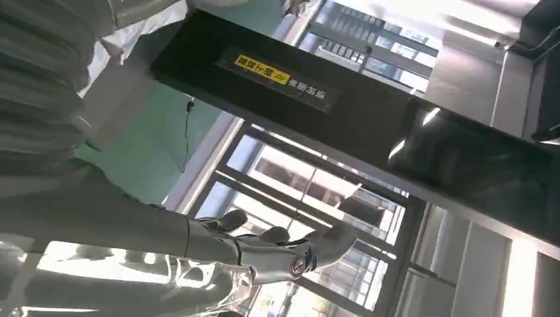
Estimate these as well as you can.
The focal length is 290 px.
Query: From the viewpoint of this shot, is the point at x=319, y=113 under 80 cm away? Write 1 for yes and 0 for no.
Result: 1
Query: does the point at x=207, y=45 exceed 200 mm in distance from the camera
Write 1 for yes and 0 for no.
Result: 1
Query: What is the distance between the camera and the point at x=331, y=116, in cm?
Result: 42.2 cm
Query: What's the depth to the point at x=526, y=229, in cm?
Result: 37.7 cm
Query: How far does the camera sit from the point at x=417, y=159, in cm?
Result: 40.5 cm
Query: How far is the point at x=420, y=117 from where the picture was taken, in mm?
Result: 418 mm
